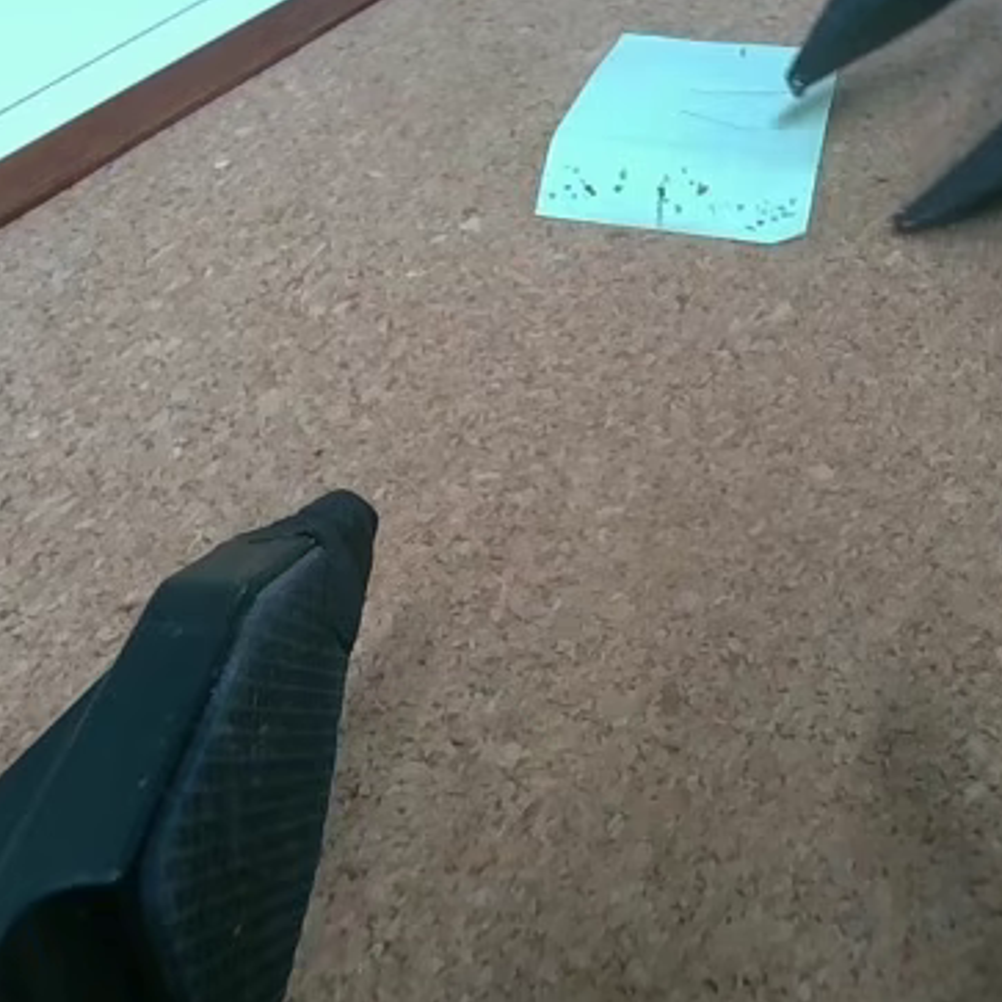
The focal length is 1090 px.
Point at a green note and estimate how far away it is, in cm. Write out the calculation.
Position in the image: (685, 136)
Edge pixels: (565, 119), (817, 151)
Span in pixels = √((817 − 565)² + (151 − 119)²) = 254 px
Physical span ≈ 5.3 cm
Distance = focal length × physical span ÷ span in pixels = 1090 × 5.3 ÷ 254 = 22.7 cm
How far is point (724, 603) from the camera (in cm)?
14.4
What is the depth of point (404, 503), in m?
0.16
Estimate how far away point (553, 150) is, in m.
0.22
